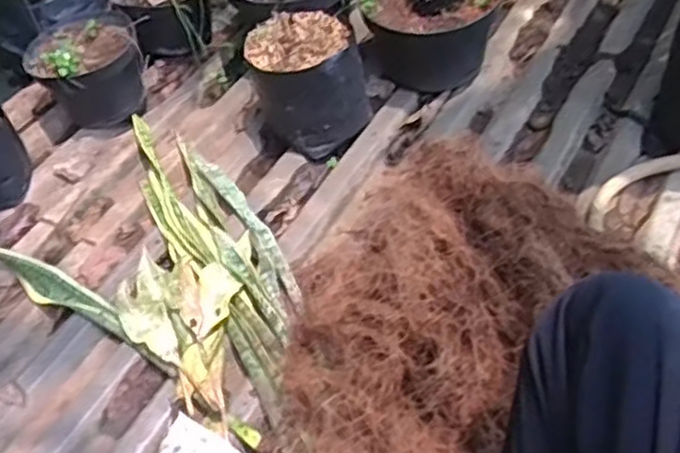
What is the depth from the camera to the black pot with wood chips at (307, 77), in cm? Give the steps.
Edge pixels: (282, 11), (331, 157)
True size across the line of sight ~ 22.6 cm
Size in the image = sqrt((331 - 282)**2 + (157 - 11)**2) = 154 px
Focal length ~ 740 px
Depth = focal length * true size / size in the image = 740 * 22.6 / 154 = 108.6 cm
